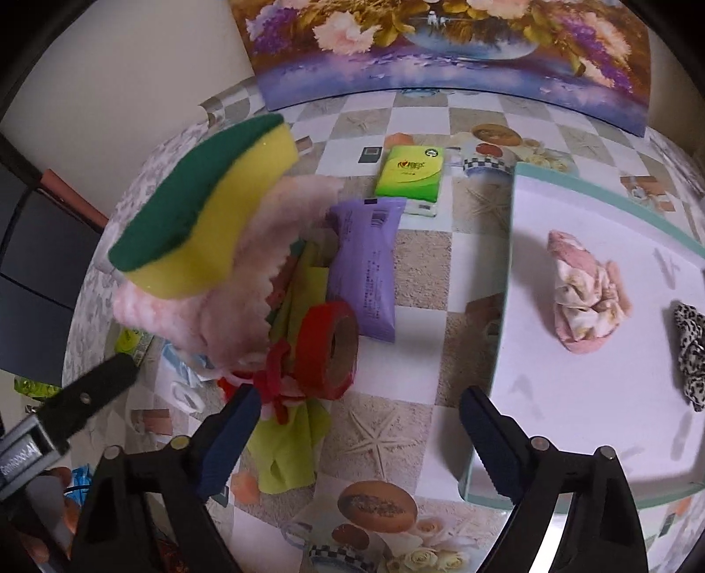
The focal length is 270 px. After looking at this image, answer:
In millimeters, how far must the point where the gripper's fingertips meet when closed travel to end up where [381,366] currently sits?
47

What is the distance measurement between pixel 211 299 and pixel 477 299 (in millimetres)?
159

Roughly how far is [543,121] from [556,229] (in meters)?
0.170

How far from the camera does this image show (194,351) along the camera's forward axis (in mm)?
127

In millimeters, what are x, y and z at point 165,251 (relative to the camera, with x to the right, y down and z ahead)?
(-61, -19, 70)

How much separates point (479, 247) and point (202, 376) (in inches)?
8.40

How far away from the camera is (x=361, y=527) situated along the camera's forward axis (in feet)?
0.460

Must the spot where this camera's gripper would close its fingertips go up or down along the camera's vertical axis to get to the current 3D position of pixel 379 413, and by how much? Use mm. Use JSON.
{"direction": "down", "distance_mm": 30}

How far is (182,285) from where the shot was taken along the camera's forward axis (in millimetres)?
85

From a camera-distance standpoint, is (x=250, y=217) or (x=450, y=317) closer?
(x=250, y=217)

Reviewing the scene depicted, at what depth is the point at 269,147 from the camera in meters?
0.103

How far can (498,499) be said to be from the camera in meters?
0.124

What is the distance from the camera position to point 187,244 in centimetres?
7.1

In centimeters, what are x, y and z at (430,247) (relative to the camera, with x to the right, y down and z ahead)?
(5.4, -4.6, 19.0)

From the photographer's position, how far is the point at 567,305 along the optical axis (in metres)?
0.119

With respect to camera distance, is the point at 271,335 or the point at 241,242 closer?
the point at 241,242

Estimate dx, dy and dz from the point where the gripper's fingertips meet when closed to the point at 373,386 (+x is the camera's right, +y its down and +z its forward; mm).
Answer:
(10, 13, 42)

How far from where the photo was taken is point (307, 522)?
14.9 centimetres

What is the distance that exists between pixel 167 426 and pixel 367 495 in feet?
0.672

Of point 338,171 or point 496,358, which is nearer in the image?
point 496,358

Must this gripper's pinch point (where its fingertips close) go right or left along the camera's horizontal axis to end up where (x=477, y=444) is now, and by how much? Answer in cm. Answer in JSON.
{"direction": "right", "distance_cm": 4.4}

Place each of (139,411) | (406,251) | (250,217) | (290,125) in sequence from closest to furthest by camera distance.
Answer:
(250,217) < (406,251) < (139,411) < (290,125)

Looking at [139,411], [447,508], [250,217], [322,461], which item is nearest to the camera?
[250,217]

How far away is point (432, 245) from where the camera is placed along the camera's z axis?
7.46 inches

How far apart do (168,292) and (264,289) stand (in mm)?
45

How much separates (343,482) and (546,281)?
196mm

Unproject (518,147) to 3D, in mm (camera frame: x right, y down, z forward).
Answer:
(160, -161, 196)
